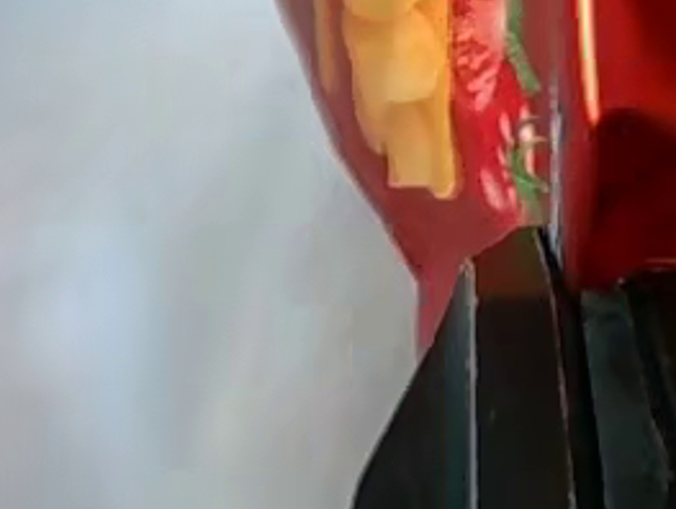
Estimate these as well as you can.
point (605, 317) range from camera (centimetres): 7.6
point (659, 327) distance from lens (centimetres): 7.0
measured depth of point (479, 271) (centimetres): 8.0
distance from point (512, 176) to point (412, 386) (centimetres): 3.4
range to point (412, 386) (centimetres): 7.0
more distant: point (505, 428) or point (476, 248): point (476, 248)
